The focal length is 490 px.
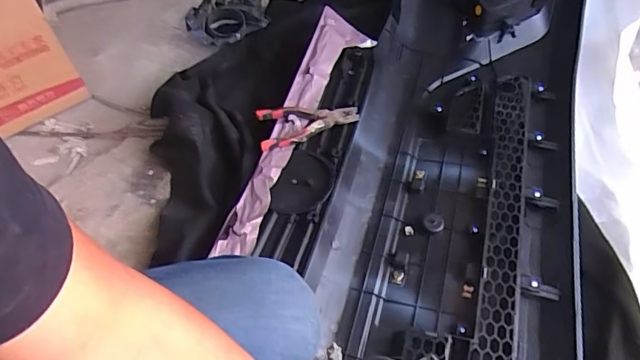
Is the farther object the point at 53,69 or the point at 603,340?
the point at 53,69

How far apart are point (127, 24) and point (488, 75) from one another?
105.5 cm

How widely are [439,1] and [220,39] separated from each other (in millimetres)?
563

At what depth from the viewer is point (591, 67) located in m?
1.071

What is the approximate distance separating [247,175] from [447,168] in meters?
0.388

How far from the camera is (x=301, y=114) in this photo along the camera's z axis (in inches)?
37.49

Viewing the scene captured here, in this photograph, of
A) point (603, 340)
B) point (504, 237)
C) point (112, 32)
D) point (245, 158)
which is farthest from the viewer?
point (112, 32)

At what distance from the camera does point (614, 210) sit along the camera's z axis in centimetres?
85.3

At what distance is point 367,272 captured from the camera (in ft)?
2.648

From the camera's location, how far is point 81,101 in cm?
119.6

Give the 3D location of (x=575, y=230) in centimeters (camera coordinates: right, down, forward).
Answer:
(42.8, 8.5, 81.3)

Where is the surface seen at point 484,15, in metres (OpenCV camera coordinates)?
(0.367, -0.367, 1.087)

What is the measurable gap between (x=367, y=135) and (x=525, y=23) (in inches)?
17.99

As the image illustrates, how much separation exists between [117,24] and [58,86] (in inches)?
15.60

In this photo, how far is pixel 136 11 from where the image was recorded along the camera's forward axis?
1521 millimetres

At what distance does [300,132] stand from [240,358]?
599 millimetres

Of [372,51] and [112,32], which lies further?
[112,32]

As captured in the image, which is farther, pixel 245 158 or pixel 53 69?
pixel 53 69

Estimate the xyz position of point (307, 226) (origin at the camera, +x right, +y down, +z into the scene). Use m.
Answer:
(-0.020, 0.076, 0.799)

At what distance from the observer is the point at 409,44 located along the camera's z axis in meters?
1.143

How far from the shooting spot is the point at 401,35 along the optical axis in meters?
1.136

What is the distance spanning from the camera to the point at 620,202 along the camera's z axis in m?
0.862

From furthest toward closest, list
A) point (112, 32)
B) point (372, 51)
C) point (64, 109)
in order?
point (112, 32), point (64, 109), point (372, 51)
